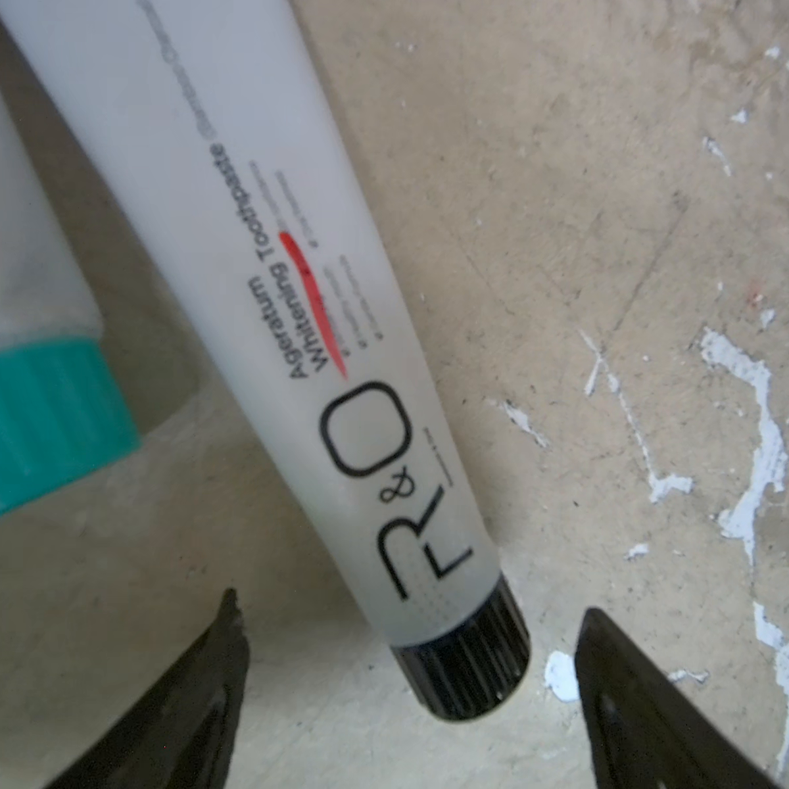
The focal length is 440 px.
[request] In the wrist-mounted camera's picture, how far above or below the tool's aim does the white toothpaste tube at (183, 86) appear? I need it in mm. A rough figure will do.
[reply] up 97 millimeters
[request] Give the along-axis distance from the fingertip plane to the white toothpaste tube at (183, 86). I need it in mm. A rough figure will do.
[reply] about 26 millimeters
[request] What lateral correction lines the TCP up with the white toothpaste tube at (183, 86)? I need it in mm. A rough figure will do.
[reply] left 40 millimeters
